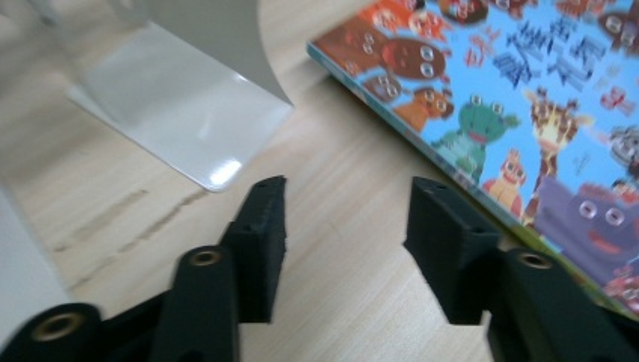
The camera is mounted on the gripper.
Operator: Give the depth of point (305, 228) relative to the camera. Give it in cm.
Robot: In this image, the depth of point (305, 228) is roughly 20.5 centimeters.
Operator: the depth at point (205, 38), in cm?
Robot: The estimated depth of point (205, 38) from the camera is 23.3 centimeters.
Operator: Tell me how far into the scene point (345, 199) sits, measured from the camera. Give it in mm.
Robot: From the viewpoint of this photo, point (345, 199) is 216 millimeters away.
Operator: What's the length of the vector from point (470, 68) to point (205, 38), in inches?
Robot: In the real scene, point (470, 68) and point (205, 38) are separated by 7.4 inches, point to point.
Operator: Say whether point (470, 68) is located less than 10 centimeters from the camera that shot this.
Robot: No.
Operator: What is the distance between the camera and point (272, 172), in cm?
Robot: Along the camera's viewing axis, point (272, 172) is 21.8 centimeters out.
